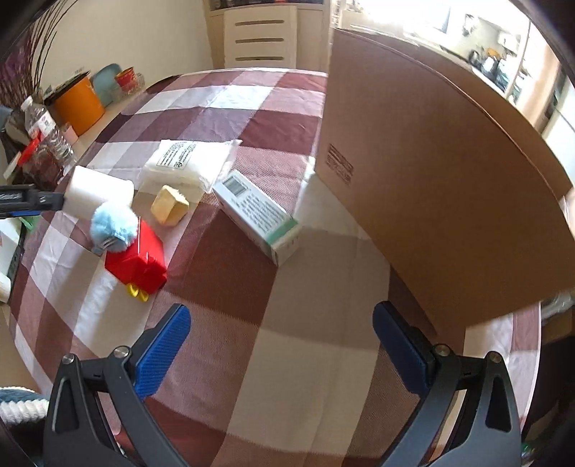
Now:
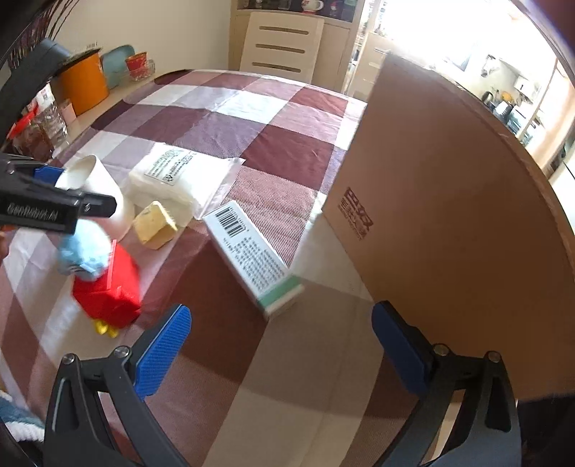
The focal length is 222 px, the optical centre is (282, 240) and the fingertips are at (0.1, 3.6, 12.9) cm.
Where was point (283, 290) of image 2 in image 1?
[284, 229]
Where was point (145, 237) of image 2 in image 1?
[162, 217]
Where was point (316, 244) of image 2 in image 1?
[313, 198]
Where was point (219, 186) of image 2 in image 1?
[223, 165]
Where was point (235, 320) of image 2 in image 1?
[250, 268]
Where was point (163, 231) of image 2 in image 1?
[176, 209]
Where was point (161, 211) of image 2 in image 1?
[170, 192]
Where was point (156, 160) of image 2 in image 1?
[165, 152]
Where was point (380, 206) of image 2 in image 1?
[358, 153]
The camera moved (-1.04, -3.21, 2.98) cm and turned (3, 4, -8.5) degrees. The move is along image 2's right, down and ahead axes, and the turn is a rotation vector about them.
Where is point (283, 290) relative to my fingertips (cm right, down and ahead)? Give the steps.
Same point in image 1: (284, 229)
Lens distortion: small
Without the rotation = (284, 229) rotated by (-3, -4, 8.5) degrees = (269, 240)
Shift in y = 240 − 290 = -50 px
Pixels from centre = 240 − 240 = 0 px
Depth = (focal length × move down − pixels from centre × move ahead) ÷ shift = (222 × (-3.21) − 0 × 2.98) ÷ (-50) = (-712.62 − 0) ÷ (-50) = -712.62 ÷ (-50) = 14.3 cm
Right of the camera = (x − centre x) × depth ÷ focal length = (283 − 282) × 14.3 ÷ 222 = 0.1 cm
Down from the camera = (y − centre y) × depth ÷ focal length = (290 − 240) × 14.3 ÷ 222 = 3.2 cm
Offset = (right, down, depth) − fingertips = (0.1, 3.2, 14.3) − (0.1, 3.6, 12.9) = (0.0, -0.4, 1.4) cm
Between the fingers? maybe
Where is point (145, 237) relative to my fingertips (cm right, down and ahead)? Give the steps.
Same point in image 1: (162, 217)
Lens distortion: too large to triangulate
Depth by eye ≈ 16.3 cm
Right of the camera ≈ -11.7 cm
Down from the camera ≈ -0.2 cm
Offset = (right, down, depth) − fingertips = (-11.7, -0.2, 16.3) − (0.1, 3.6, 12.9) = (-11.8, -3.8, 3.4) cm
Between the fingers? no
